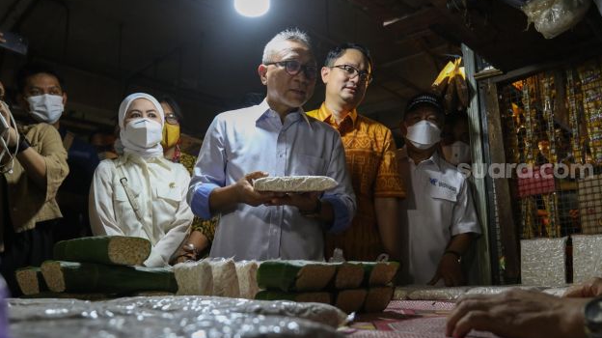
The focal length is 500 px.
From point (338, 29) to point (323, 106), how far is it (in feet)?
14.4

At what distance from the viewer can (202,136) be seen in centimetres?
1030

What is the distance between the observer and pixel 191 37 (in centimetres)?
790

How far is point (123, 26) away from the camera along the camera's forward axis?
7.51 metres

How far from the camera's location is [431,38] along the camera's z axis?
452 centimetres

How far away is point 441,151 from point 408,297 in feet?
6.42

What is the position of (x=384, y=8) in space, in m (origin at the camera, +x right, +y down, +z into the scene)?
(0.55, -1.06, 3.29)

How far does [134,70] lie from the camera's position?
910 cm

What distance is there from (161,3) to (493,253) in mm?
5500

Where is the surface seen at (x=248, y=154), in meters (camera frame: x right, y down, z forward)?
(-0.27, -0.07, 2.56)

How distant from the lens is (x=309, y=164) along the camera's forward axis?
256 cm

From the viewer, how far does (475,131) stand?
12.0 ft

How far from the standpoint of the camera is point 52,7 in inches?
269

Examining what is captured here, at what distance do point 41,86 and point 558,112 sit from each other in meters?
3.38

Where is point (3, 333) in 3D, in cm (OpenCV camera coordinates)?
(-31, 17, 51)

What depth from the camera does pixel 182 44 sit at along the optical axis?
8.18 metres

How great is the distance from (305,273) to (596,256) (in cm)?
183

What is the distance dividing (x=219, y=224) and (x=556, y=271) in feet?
5.97

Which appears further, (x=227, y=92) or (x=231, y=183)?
(x=227, y=92)

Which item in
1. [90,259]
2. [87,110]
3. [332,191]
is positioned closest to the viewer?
[90,259]

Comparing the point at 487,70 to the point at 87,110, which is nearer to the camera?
the point at 487,70

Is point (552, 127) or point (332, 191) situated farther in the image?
point (552, 127)

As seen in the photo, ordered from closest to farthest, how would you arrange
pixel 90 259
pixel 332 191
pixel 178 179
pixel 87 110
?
pixel 90 259 < pixel 332 191 < pixel 178 179 < pixel 87 110
